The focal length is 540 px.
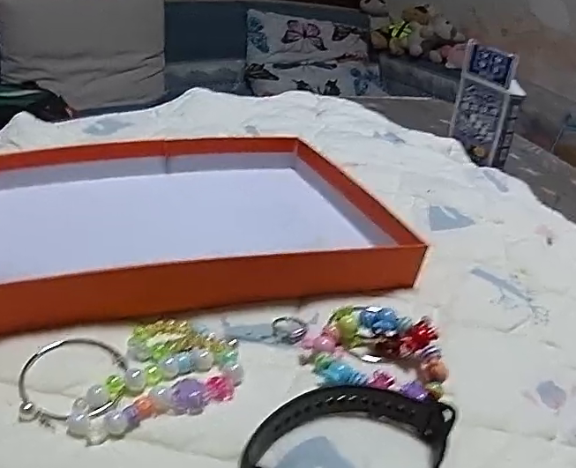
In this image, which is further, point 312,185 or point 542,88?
point 542,88

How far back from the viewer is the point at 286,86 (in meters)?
2.150

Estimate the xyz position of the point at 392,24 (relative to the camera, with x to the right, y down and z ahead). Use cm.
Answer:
(53.4, -103.6, 247.3)

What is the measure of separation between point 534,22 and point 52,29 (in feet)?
6.010

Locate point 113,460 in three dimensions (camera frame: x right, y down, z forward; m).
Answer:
(-0.065, 0.085, 0.183)

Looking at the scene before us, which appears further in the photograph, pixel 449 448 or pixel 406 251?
pixel 406 251

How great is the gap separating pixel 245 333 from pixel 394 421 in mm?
87

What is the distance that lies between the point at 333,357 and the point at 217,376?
60mm

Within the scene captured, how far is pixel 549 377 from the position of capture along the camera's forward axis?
27.2cm

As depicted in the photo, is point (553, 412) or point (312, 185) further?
point (312, 185)

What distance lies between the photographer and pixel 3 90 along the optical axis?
5.158 feet

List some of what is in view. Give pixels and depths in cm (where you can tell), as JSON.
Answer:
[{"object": "orange tray", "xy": [157, 298], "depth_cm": 26.2}, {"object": "brighter bead string", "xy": [377, 351]}]

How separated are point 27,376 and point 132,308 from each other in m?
0.064

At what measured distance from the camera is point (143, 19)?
1.884 meters

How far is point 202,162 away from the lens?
0.440 metres

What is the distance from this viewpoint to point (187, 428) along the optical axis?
20.4cm

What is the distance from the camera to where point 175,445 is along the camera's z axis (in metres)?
0.195

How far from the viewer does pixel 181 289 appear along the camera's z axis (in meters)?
0.266
